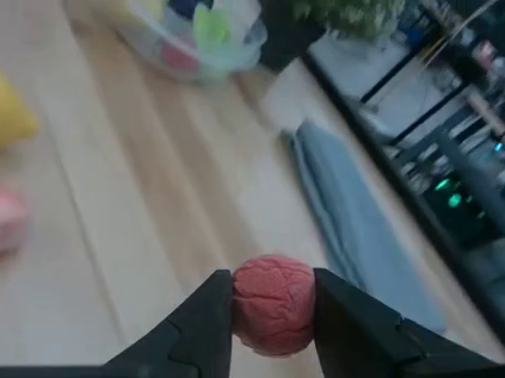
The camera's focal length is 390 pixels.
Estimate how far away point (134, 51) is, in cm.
33.9
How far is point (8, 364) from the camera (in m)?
0.152
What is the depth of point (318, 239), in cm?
34.4
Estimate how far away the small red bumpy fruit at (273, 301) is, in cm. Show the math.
True span: about 2.5 cm
Opposite edges: (273, 255), (273, 355)
Apparent span = 355 - 255 = 100 px
Distance from the camera = focal length * true span / apparent span = 390 * 2.5 / 100 = 9.8 cm
